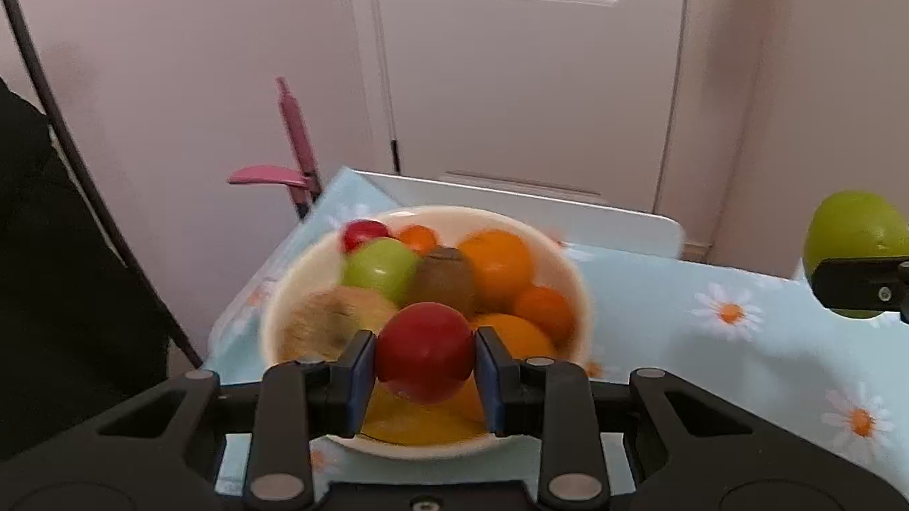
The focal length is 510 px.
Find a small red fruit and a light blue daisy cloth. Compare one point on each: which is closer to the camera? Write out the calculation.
Small red fruit: pixel (425, 353), depth ≈ 14.2 cm
Light blue daisy cloth: pixel (846, 384), depth ≈ 24.7 cm
Compare the depths: 14.2 < 24.7
Answer: small red fruit
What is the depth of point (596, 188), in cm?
135.4
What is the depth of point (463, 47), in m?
1.238
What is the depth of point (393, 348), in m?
0.145
